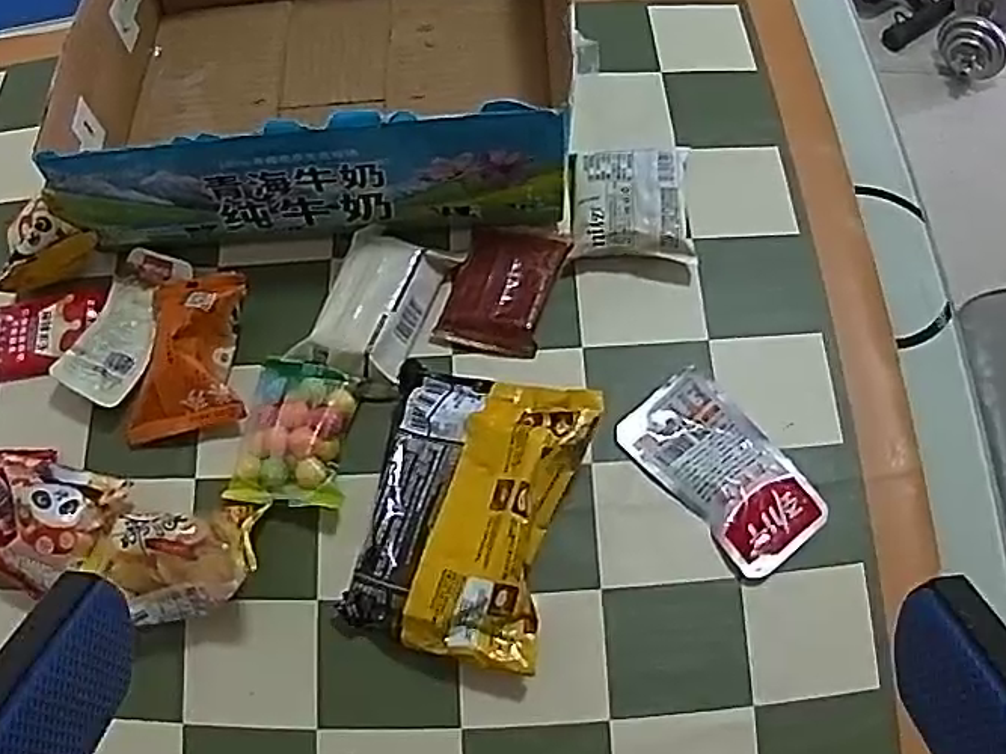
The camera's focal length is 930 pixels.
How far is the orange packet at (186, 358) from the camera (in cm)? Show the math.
Actual size: about 9.0 cm
Endpoints: (185, 435), (187, 283)
Apparent size = sqrt((187 - 185)^2 + (435 - 283)^2) = 152 px
Distance = focal length * actual size / apparent size = 930 * 9.0 / 152 = 55.1 cm
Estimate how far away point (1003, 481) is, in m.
0.758
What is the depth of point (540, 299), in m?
0.553
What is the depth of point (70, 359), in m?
0.534
